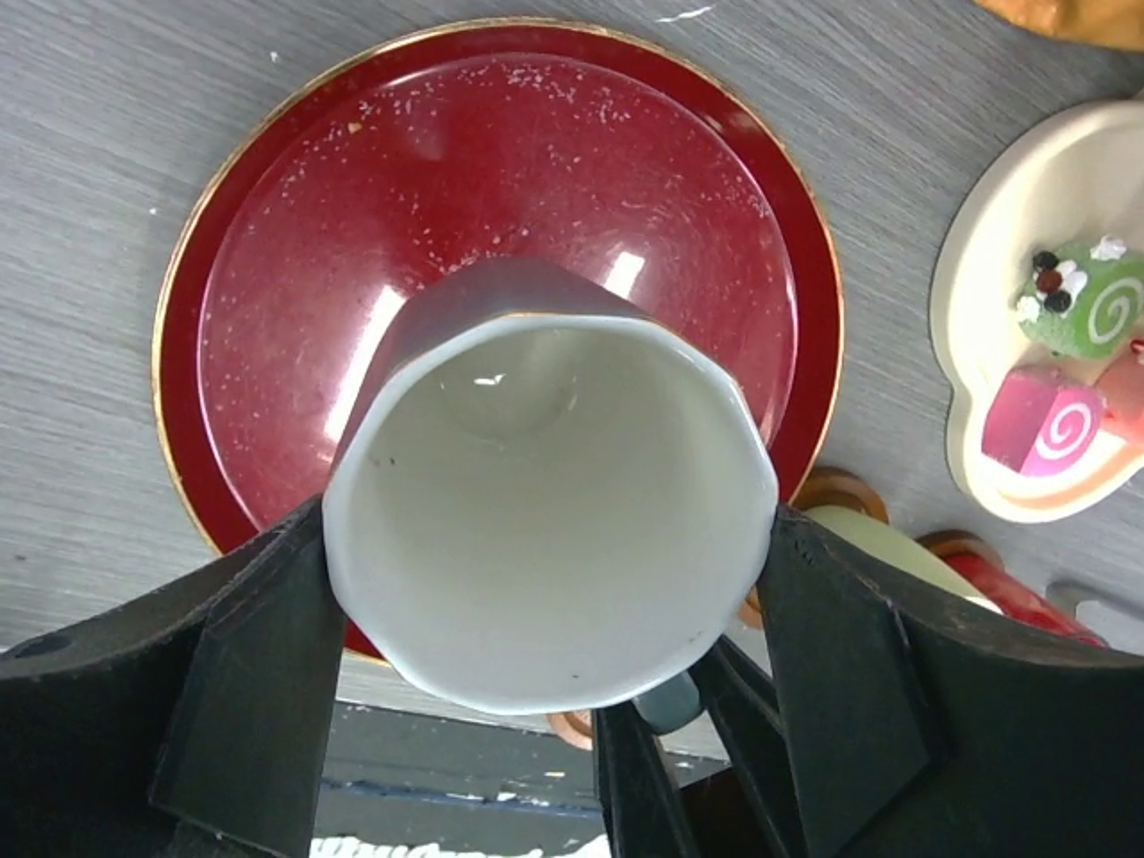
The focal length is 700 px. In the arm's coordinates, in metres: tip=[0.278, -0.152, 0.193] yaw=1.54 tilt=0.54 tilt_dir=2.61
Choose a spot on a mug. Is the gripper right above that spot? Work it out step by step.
Mug: pixel (549, 504)
Spot straight below the gripper: (480, 375)
Error right in the picture ~ 0.009 m
Error up in the picture ~ -0.020 m
Picture right, in the arm's axes = (cos(yaw), sin(yaw)) = (cos(1.54), sin(1.54)) = (0.031, 1.000)
Picture up, in the arm's axes = (-sin(yaw), cos(yaw)) = (-1.000, 0.031)
Move = error right * picture right + error up * picture up = 0.009 * (0.031, 1.000) + (-0.020) * (-1.000, 0.031) = (0.020, 0.008) m
New position = tip + move = (0.278, -0.152) + (0.020, 0.008) = (0.298, -0.144) m
Distance to move = sqrt(0.020**2 + 0.008**2) = 0.022 m
Lined up (within 0.02 m)? 0.022 >= 0.02, so no
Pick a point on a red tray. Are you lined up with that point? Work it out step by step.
Red tray: pixel (558, 142)
Spot straight below the gripper: (480, 375)
Error right in the picture ~ 0.048 m
Error up in the picture ~ 0.072 m
Picture right, in the arm's axes = (cos(yaw), sin(yaw)) = (cos(1.54), sin(1.54)) = (0.031, 1.000)
Picture up, in the arm's axes = (-sin(yaw), cos(yaw)) = (-1.000, 0.031)
Move = error right * picture right + error up * picture up = 0.048 * (0.031, 1.000) + 0.072 * (-1.000, 0.031) = (-0.071, 0.050) m
New position = tip + move = (0.278, -0.152) + (-0.071, 0.050) = (0.207, -0.102) m
Distance to move = sqrt((-0.071)**2 + 0.050**2) = 0.087 m
Lined up (within 0.02 m)? 0.087 >= 0.02, so no
